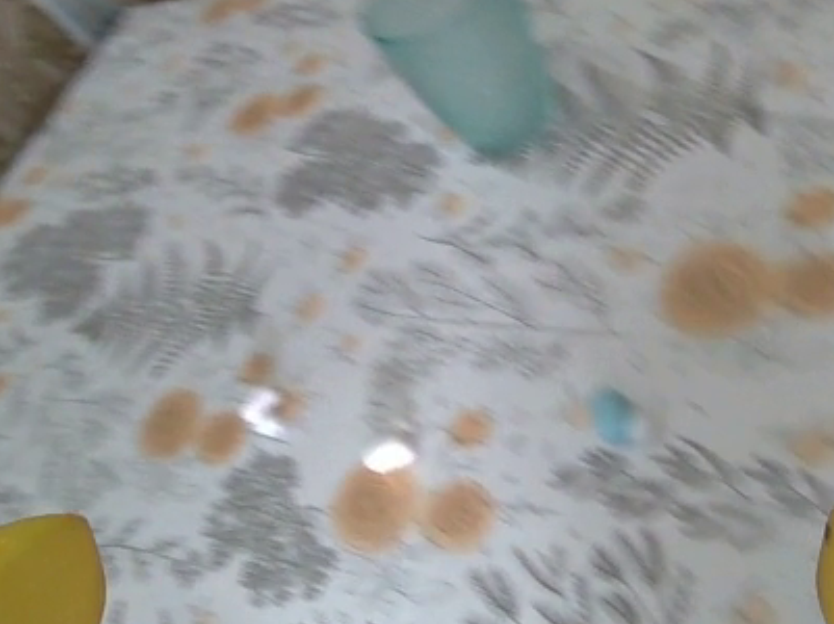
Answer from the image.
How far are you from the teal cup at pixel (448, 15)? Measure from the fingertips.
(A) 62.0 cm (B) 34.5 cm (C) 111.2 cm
(B)
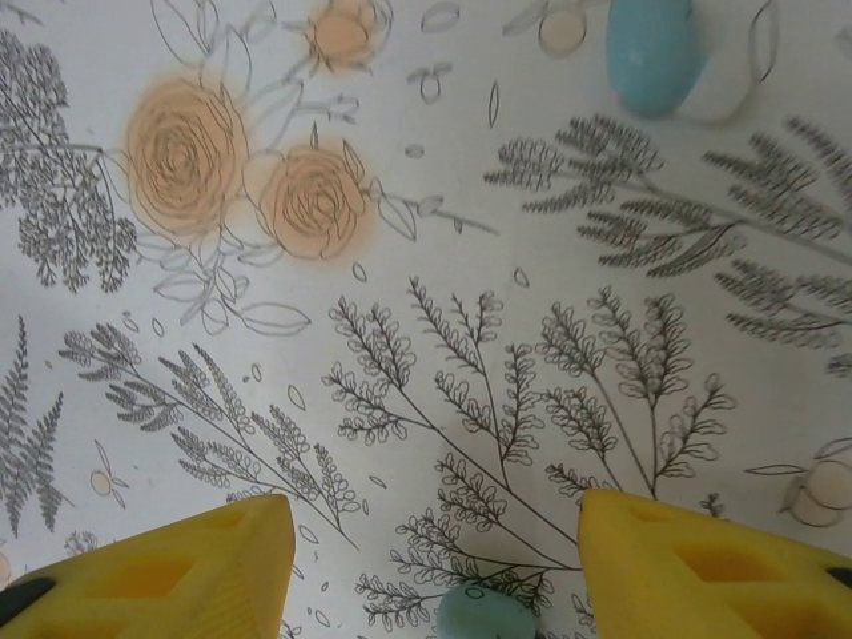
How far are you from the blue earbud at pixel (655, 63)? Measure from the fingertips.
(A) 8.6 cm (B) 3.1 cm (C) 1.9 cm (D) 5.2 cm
(A)
